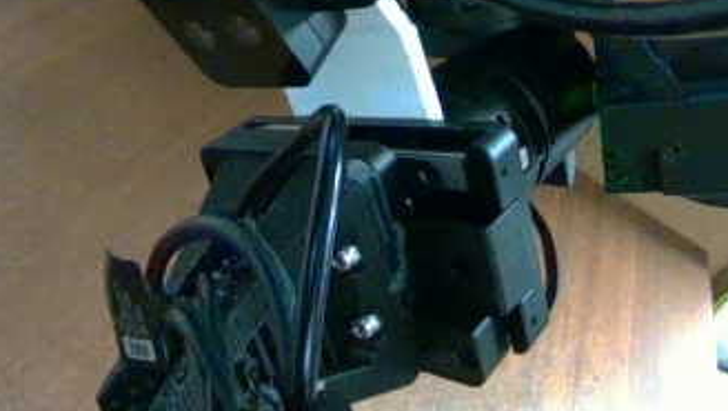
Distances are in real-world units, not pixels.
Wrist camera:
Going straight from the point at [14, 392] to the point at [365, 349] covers 11 in.
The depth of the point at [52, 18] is 25 in.
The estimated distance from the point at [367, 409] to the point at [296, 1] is 15 in.
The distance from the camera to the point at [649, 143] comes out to 9 in.
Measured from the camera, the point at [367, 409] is 19 in away.
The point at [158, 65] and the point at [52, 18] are 4 in apart.
